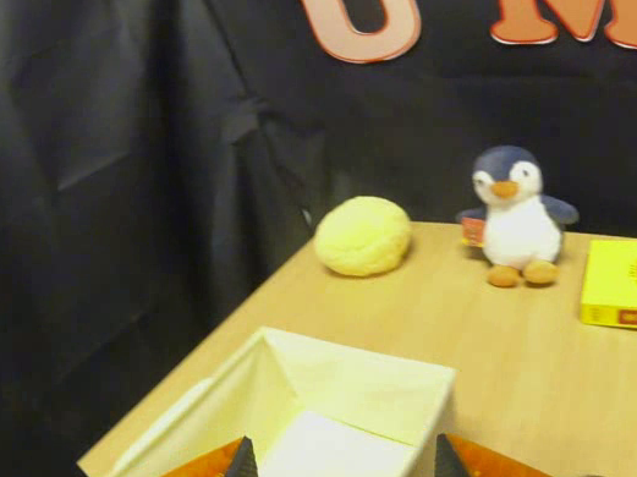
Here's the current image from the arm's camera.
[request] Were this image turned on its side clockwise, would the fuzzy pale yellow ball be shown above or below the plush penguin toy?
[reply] above
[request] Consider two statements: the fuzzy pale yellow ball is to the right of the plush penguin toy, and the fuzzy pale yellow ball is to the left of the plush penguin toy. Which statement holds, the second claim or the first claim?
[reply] the second claim
